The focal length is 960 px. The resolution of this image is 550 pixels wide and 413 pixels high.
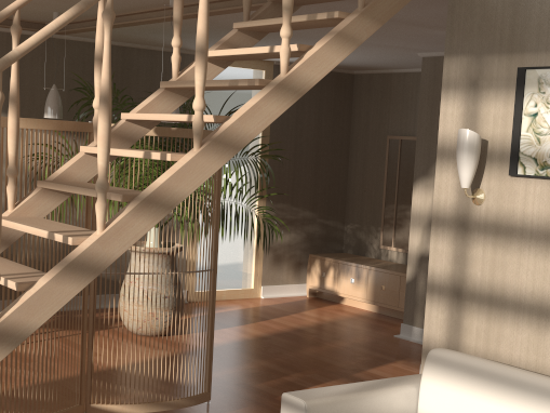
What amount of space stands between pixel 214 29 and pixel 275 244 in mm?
3215

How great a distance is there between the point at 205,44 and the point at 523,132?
148cm

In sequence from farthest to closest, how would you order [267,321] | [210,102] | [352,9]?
1. [210,102]
2. [267,321]
3. [352,9]

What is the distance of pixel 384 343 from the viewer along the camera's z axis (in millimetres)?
7868

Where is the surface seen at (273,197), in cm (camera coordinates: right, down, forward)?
(-1, -9, 984)

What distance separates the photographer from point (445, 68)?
4.71 m

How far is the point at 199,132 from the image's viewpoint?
155 inches

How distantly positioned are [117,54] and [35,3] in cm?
174

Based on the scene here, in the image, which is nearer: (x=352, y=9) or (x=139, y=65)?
(x=352, y=9)

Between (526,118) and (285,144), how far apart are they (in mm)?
5673

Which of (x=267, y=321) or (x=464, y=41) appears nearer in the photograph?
(x=464, y=41)

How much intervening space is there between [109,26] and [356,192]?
6.79 metres

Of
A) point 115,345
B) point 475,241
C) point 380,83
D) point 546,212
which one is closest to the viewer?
point 546,212

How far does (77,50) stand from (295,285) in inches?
132

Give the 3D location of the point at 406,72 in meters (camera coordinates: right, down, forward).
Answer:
(1.33, -1.34, 9.68)

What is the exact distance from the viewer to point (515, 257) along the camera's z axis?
4341mm

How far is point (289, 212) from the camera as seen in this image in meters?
9.97

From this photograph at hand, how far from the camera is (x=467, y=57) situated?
15.1ft

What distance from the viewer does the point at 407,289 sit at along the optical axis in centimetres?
811

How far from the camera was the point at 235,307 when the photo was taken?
9.17 meters

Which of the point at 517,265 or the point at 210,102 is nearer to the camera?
the point at 517,265

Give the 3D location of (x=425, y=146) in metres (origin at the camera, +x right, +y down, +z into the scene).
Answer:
(1.25, -0.50, 7.97)

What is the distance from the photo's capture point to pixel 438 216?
4736 mm
